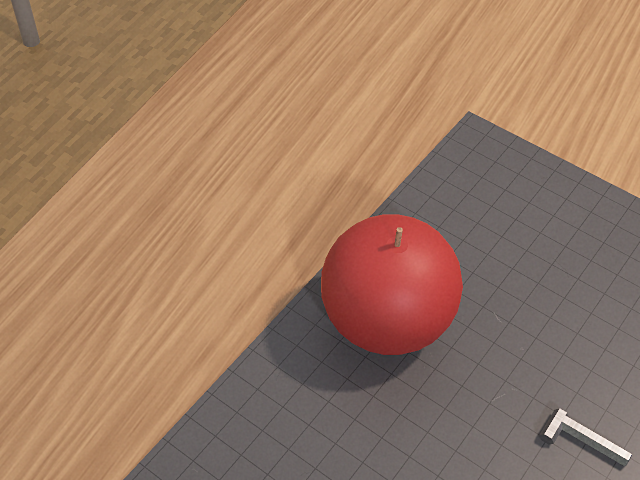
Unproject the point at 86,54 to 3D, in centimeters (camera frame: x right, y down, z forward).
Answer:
(-38.6, -30.7, 153.4)

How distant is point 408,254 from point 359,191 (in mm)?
104

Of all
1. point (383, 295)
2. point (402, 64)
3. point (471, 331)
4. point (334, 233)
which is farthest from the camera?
point (402, 64)

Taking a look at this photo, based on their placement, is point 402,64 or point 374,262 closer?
point 374,262

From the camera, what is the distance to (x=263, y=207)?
47.6 centimetres

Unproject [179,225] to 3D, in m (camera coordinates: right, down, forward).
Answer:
(-0.071, -0.007, 0.467)

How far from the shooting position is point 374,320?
15.15 inches

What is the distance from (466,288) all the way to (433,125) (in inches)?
4.39

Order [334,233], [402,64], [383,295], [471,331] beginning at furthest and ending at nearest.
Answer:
[402,64], [334,233], [471,331], [383,295]

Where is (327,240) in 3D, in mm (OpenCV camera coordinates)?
(4, 0, 464)

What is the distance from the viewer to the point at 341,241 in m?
0.401

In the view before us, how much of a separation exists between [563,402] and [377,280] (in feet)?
0.342

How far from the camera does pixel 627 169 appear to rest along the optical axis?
1.639 feet

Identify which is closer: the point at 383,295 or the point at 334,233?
the point at 383,295

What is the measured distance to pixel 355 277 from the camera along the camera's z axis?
386 millimetres

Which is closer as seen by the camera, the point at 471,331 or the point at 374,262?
the point at 374,262

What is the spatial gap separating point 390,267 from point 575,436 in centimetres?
10.9

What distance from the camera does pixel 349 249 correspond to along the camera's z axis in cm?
39.3

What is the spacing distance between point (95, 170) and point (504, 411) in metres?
0.242

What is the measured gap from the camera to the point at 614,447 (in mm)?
391

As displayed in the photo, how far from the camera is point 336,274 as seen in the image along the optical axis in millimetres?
393

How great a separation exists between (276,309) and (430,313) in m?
0.084

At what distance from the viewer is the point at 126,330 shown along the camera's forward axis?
42.8cm
